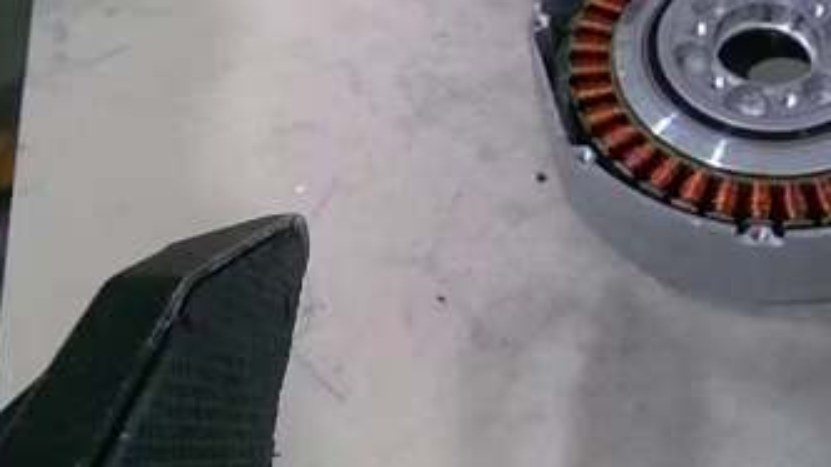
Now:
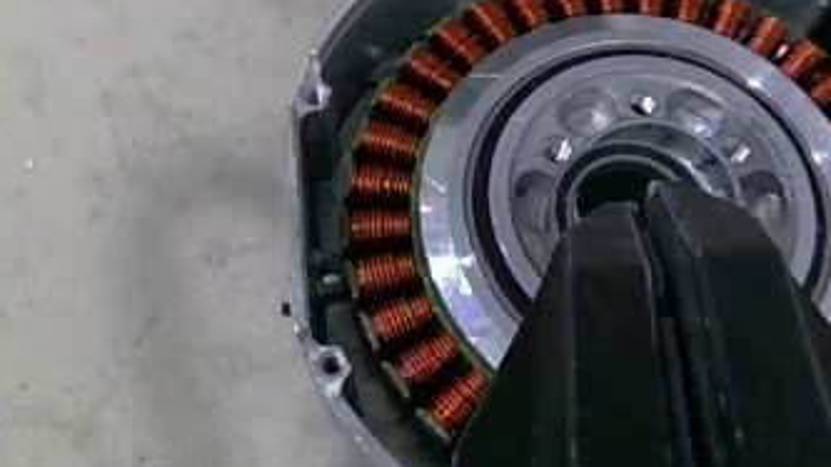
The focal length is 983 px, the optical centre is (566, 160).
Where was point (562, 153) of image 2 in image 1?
[701, 30]
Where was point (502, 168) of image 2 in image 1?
[665, 44]
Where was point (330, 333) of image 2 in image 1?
[579, 142]
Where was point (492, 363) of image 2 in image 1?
[681, 150]
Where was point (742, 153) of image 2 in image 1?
[819, 10]
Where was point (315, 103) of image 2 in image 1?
[541, 25]
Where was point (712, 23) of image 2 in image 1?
out of view
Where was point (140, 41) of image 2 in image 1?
[413, 43]
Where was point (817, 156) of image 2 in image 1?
out of view
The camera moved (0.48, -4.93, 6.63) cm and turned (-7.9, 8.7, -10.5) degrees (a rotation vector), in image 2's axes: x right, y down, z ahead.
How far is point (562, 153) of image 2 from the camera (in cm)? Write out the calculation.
Same point in image 1: (701, 30)
Lens distortion: small
With the camera's turn undone = (701, 30) rotated by (7.9, -8.7, 10.5) degrees = (587, -95)
Parallax in y = -95 - 153 = -248 px
Pixels from centre = -95 - 160 = -255 px
Depth = (focal length * move down - pixels from centre * move ahead) / parallax = (983 * (-4.93) - (-255) * 6.63) / (-248) = (-4846.19 - (-1690.65)) / (-248) = -3155.54 / (-248) = 12.7 cm
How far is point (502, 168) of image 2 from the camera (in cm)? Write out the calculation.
Same point in image 1: (665, 44)
Lens distortion: small
With the camera's turn undone = (665, 44) rotated by (7.9, -8.7, 10.5) degrees = (549, -88)
Parallax in y = -88 - 168 = -256 px
Pixels from centre = -88 - 160 = -248 px
Depth = (focal length * move down - pixels from centre * move ahead) / parallax = (983 * (-4.93) - (-248) * 6.63) / (-256) = (-4846.19 - (-1644.24)) / (-256) = -3201.95 / (-256) = 12.5 cm
